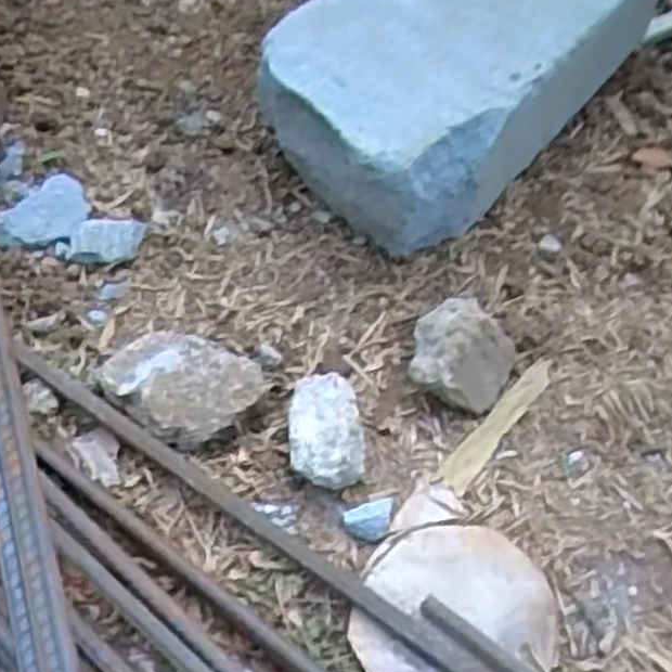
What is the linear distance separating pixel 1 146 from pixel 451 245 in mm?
374

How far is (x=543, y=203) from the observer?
68.4 cm

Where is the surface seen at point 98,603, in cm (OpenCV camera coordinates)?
(-13.8, 15.5, 48.5)

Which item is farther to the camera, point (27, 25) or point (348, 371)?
point (27, 25)

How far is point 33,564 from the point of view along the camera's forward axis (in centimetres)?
38.3

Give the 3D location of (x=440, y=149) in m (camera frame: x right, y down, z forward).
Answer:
(0.072, -0.128, 0.578)

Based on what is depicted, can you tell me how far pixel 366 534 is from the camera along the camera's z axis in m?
0.495

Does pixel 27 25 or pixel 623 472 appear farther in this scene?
pixel 27 25

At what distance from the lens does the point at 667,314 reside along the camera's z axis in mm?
611

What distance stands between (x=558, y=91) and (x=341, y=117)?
0.195 m

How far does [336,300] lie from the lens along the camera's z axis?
2.028 feet

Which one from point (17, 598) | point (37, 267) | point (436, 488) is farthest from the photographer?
point (37, 267)

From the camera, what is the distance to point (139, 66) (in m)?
0.781

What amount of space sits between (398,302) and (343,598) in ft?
0.738

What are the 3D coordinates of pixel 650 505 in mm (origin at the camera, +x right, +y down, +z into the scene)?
(191, 103, 511)

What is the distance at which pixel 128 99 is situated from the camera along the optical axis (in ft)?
2.505

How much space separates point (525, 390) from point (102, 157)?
1.326 ft

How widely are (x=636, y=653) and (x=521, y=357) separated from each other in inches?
7.85

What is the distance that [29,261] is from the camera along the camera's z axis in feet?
2.094

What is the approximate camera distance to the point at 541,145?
0.705 meters

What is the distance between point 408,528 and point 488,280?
218mm

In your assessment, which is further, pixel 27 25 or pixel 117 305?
pixel 27 25

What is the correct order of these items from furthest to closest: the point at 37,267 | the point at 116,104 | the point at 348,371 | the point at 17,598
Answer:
the point at 116,104 > the point at 37,267 > the point at 348,371 > the point at 17,598
